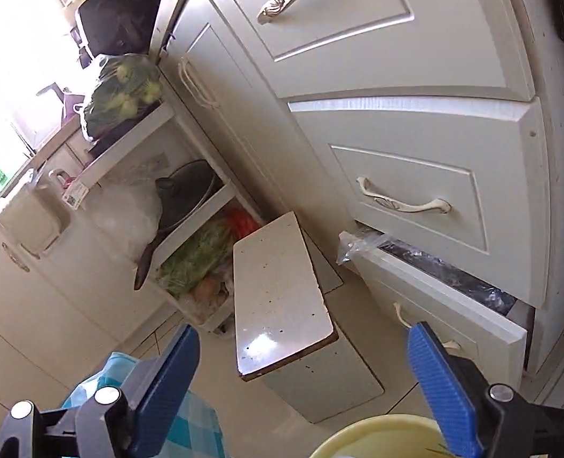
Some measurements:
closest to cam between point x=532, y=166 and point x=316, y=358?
point x=532, y=166
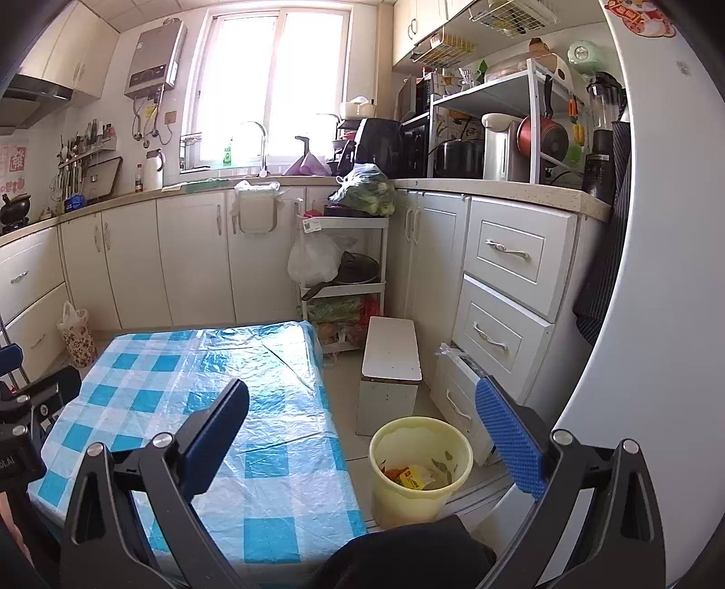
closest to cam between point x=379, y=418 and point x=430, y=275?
point x=379, y=418
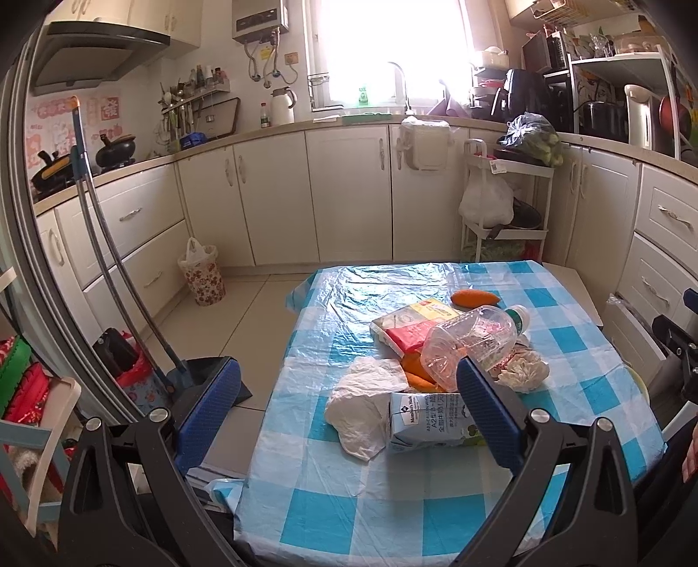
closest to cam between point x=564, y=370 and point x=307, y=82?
point x=564, y=370
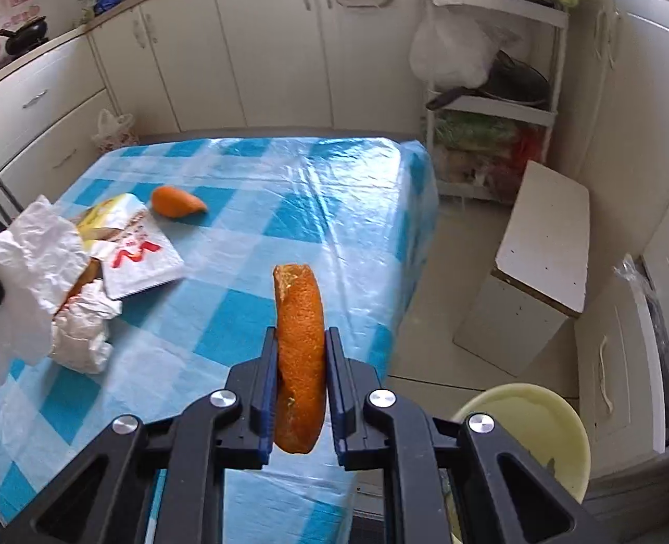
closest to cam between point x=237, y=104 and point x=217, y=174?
point x=217, y=174
